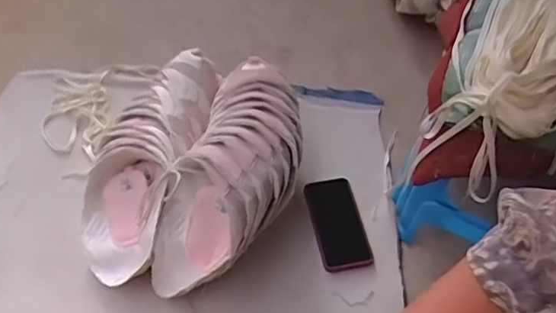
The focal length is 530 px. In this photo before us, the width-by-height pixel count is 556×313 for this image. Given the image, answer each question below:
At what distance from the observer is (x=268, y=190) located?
0.78 m

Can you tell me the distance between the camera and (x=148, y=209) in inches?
31.93

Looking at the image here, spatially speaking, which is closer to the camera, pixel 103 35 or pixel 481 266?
pixel 481 266

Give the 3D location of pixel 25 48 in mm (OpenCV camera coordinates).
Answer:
(-664, -284, 1424)

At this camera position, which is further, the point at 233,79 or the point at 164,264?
the point at 233,79

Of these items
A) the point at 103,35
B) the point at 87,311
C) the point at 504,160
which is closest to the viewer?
the point at 504,160

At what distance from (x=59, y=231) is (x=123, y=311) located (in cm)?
17.9

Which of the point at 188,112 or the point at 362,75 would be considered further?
the point at 362,75

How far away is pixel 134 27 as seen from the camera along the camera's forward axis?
1341mm

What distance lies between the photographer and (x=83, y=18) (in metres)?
1.38

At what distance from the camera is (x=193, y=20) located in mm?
1244

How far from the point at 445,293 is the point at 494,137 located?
36.8 cm

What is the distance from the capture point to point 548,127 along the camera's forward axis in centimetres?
59.8

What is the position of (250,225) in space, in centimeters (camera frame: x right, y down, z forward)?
(-3.9, 9.9, 76.2)

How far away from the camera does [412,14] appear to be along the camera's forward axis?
1282mm

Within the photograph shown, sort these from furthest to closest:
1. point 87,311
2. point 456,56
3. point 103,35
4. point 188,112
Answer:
point 103,35, point 188,112, point 87,311, point 456,56

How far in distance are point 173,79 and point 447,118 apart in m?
0.46

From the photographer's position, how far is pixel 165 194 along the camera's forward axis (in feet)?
2.61

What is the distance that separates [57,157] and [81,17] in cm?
55.9

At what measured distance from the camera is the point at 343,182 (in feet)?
3.04

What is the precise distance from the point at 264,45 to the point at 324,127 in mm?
323

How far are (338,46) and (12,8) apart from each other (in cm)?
85.5

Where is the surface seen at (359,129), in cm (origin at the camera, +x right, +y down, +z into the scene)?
(15.9, -5.3, 103.4)
